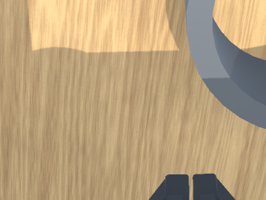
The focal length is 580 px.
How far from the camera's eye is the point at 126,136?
0.921ft

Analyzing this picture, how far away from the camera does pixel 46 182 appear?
0.30m

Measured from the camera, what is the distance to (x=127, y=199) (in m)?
0.30

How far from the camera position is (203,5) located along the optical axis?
0.648 feet

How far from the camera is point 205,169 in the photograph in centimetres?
28.7
